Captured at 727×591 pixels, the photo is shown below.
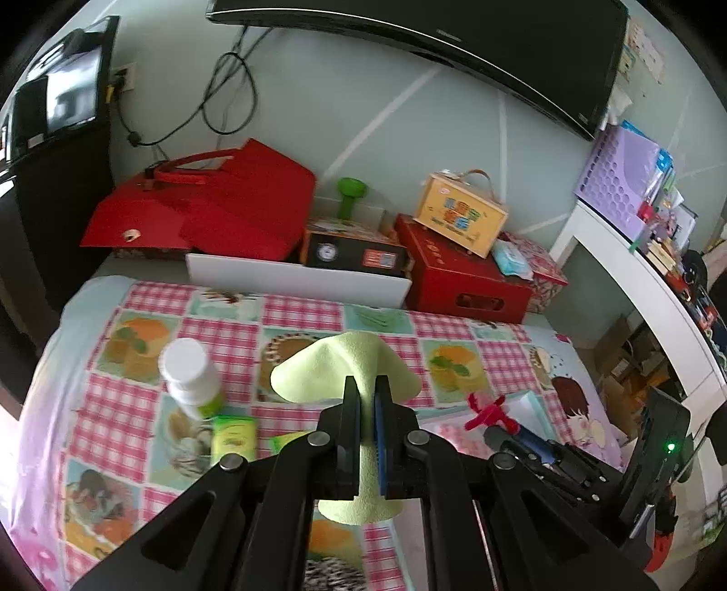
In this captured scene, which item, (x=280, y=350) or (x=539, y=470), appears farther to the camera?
(x=280, y=350)

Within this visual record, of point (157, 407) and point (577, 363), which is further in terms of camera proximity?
point (577, 363)

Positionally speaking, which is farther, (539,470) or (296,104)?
(296,104)

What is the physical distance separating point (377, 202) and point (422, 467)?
720 mm

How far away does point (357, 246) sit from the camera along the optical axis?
1.512 feet

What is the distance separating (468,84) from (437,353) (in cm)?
63.7

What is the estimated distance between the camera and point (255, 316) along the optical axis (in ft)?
1.29

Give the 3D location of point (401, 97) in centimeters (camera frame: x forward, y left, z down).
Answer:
(50.6, -9.3, -50.5)

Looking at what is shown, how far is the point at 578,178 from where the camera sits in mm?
633

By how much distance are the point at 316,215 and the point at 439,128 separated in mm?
391

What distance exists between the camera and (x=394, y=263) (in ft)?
1.63

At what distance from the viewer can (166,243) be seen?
40.7 centimetres

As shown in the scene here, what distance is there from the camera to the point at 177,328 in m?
0.34

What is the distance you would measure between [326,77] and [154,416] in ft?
2.32

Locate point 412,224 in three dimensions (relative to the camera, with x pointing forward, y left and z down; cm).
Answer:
(67.3, -12.7, -22.2)

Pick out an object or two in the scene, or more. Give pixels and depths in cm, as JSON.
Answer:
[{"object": "pale green sponge", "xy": [345, 368], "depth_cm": 12.4}, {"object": "white-capped bottle", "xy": [188, 377], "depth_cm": 20.9}, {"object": "white bin", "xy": [296, 277], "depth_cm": 46.3}, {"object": "pink checked cloth", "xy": [299, 313], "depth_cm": 42.2}]

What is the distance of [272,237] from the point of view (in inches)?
16.50

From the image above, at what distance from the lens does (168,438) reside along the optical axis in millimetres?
240
